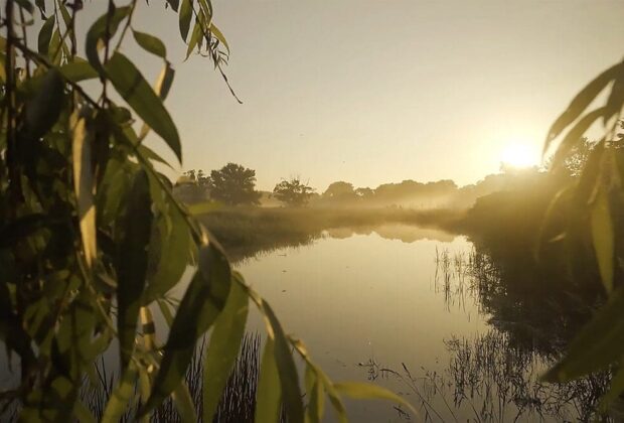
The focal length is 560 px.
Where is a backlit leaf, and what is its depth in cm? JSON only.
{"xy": [192, 321], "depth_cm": 29.8}
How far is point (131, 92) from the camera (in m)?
0.30
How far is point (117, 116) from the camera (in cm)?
30.1
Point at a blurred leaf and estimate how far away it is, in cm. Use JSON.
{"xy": [133, 263], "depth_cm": 29.6}
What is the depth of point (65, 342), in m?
0.31
